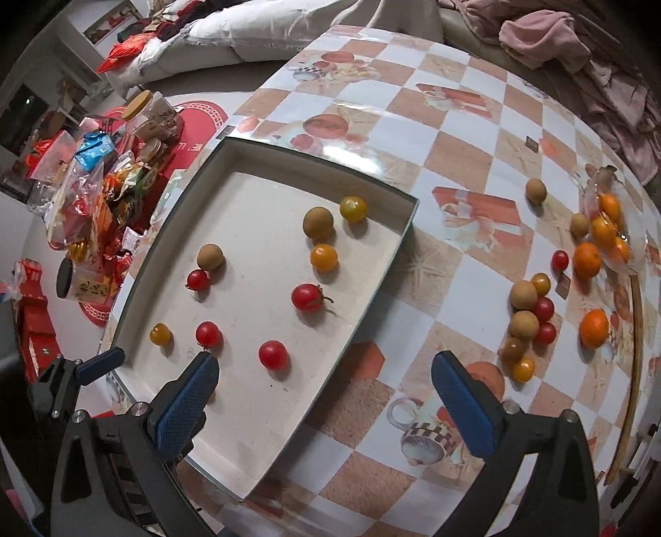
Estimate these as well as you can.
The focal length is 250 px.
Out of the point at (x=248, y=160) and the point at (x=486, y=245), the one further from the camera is the point at (x=248, y=160).
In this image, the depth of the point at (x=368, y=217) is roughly 21 centimeters.
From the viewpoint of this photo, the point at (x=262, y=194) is 23 centimeters away.
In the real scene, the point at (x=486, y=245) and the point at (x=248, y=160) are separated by 25 centimeters, point to point.
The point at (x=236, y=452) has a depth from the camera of 19 centimeters.
